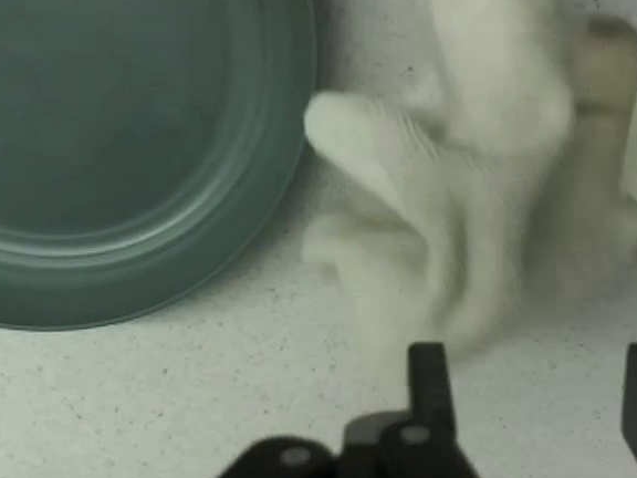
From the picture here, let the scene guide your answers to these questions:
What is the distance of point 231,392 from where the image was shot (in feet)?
1.42

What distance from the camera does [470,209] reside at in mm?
302

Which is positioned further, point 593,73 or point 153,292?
point 153,292

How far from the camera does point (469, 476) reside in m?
0.11

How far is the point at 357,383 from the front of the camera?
426mm

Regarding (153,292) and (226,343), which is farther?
(226,343)

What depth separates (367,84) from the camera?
1.191 feet

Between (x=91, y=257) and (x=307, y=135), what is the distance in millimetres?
136

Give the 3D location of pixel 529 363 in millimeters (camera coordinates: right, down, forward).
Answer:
(111, 65, 416)

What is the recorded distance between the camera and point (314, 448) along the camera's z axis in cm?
12.0

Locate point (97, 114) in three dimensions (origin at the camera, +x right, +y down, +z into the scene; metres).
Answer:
(-0.097, -0.054, 0.372)

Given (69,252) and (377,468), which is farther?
(69,252)

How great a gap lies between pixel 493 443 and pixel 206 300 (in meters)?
0.18

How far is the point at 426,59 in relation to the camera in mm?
357

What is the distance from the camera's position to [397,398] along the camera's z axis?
0.43m

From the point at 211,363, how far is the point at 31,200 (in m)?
0.12

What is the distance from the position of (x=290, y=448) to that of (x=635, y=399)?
0.257ft
